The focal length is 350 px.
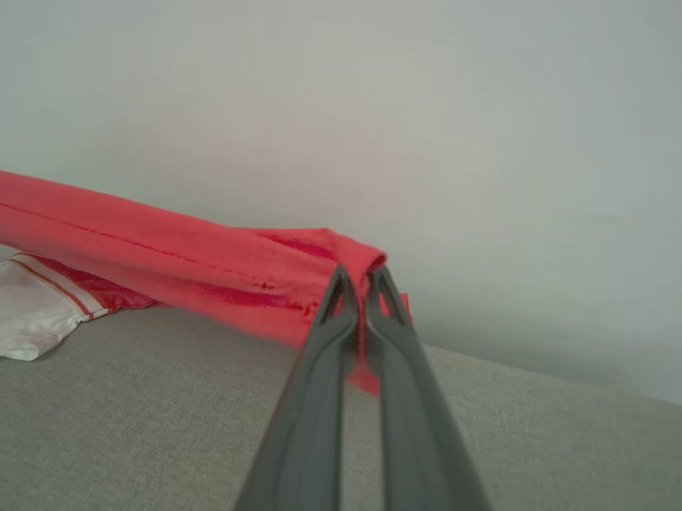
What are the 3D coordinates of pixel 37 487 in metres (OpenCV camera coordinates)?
(-0.187, 0.143, 0.208)

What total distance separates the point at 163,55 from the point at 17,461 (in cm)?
33.5

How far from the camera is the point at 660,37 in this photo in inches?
8.46

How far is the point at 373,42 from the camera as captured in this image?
0.869 feet

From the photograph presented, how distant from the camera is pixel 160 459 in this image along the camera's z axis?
22.4cm

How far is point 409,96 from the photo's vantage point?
28.4 cm

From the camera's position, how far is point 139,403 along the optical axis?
253mm

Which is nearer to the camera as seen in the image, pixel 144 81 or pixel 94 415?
pixel 94 415

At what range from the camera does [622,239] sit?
12.37 inches

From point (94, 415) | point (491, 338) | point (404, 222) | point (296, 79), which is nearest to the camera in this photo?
point (94, 415)

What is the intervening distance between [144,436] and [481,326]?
1.236ft

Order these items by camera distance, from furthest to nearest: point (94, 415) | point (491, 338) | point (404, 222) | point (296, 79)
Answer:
point (491, 338), point (404, 222), point (296, 79), point (94, 415)

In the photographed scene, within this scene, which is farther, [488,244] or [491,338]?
[491,338]

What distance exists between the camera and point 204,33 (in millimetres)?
293

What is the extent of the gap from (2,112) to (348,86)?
0.43 meters

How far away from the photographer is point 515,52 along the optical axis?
24.5 centimetres

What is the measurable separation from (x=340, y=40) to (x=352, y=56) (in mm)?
15

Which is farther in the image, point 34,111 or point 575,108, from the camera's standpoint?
point 34,111

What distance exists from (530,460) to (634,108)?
0.889ft

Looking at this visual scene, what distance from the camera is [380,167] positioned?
1.088ft

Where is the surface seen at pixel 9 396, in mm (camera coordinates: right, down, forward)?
(-244, 104, 252)

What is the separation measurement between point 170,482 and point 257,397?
7.2 cm

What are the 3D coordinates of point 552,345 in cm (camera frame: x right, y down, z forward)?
(27.2, 11.6, 43.1)
